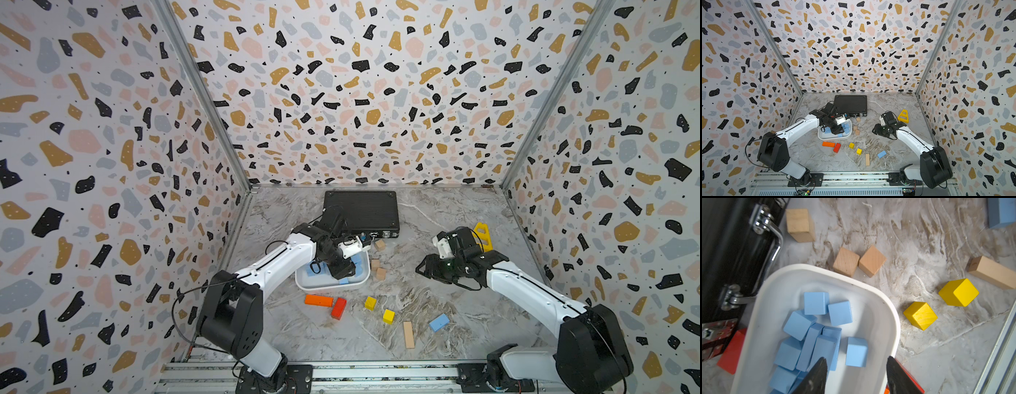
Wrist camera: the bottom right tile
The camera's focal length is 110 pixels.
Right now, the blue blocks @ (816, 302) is 3.6 inches from the gripper tips.
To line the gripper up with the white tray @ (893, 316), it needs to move 1.6 inches right.
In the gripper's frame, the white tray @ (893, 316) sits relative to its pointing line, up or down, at 0.6 inches up.
